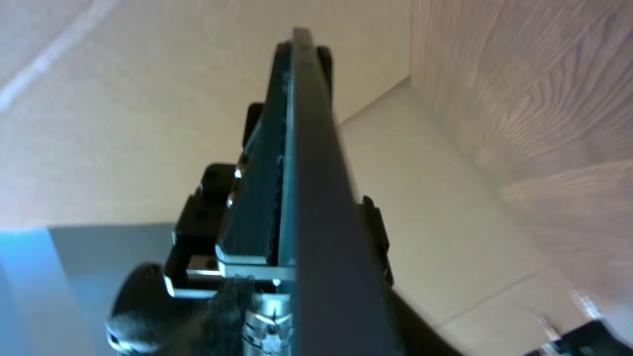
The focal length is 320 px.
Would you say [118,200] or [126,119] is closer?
[126,119]

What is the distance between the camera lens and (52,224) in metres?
0.642

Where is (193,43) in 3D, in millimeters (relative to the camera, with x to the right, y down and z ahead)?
(-149, -166, 397)

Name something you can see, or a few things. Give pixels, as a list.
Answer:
- phone [312, 178]

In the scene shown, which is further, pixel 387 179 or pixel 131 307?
pixel 387 179

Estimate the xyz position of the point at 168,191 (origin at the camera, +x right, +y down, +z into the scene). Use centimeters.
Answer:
(-35.5, 3.6, 78.5)

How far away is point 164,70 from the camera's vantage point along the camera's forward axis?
1.374 ft

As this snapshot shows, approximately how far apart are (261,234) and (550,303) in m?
0.960

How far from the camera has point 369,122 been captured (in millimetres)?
979

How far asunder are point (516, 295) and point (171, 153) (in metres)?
0.884

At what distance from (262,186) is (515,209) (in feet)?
2.868

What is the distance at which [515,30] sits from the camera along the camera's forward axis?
364 mm

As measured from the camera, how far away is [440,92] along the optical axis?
2.401 ft

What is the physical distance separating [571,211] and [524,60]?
30.9 cm

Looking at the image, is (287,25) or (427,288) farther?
(427,288)

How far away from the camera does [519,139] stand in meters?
0.536

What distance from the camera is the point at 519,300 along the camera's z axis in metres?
0.803

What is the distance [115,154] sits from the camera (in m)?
0.539
